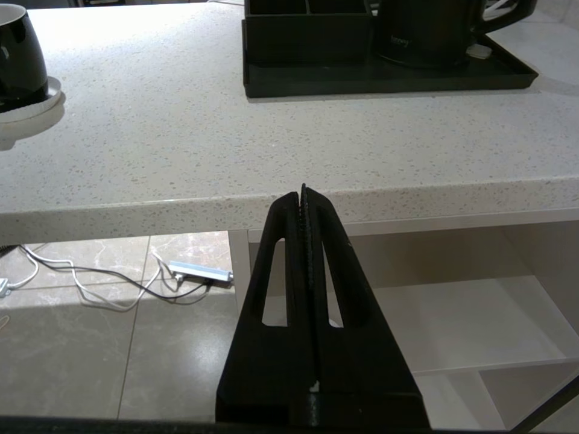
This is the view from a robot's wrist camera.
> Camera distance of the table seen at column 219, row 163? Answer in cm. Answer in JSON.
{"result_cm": 36}
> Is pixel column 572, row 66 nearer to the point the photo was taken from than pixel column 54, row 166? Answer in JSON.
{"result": false}
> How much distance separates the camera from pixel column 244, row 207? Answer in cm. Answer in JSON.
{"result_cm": 33}
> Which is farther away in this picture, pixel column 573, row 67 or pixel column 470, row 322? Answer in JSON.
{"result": "pixel column 470, row 322"}
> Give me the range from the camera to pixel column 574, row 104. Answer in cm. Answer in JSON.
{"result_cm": 45}
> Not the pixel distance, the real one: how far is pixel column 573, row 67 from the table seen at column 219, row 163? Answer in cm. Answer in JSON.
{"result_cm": 49}
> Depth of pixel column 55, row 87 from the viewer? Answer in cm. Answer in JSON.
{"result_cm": 45}
